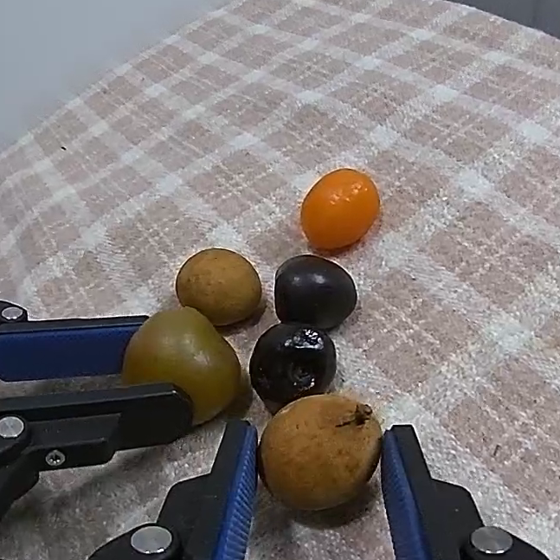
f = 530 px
If the small orange fruit at [341, 209] were mistakenly moved to exactly where the green-brown fruit at [177, 345] is, would it shift to the right or left?
=> left
Suppose the frame were flipped horizontally; would the small orange fruit at [341, 209] then be leftward of the brown fruit at [215, 283]?
=> yes
Which way, left or right, is the wrong direction to pan the camera to centre the green-brown fruit at [177, 345]?
=> right
